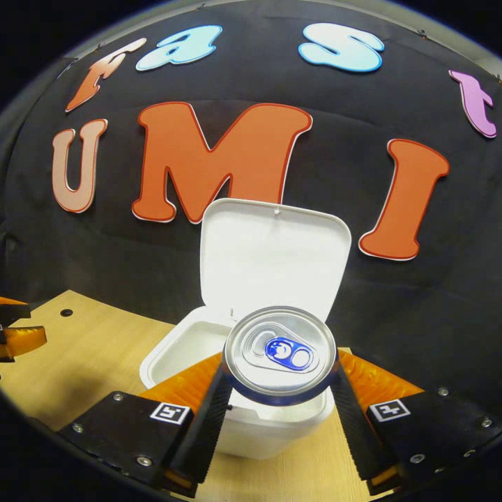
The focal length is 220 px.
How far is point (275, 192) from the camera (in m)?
0.390
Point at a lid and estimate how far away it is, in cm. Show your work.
Pixel: (276, 246)
Opposite edges: (200, 255), (343, 272)
Apparent size = sqrt((343 - 200)**2 + (272 - 255)**2) = 144 px
Real size ~ 18.8 cm
Depth = focal length * real size / apparent size = 220 * 18.8 / 144 = 28.7 cm
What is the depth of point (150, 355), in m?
0.190
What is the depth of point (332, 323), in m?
0.547
